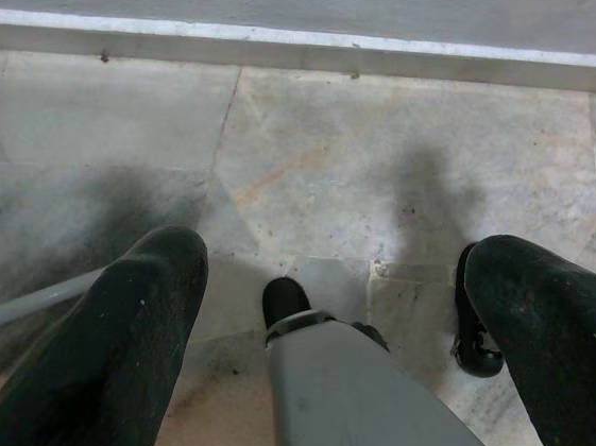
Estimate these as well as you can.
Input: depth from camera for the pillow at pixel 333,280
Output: There isn't a pillow in this view.
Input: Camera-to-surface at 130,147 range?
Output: That's 25.5 in.
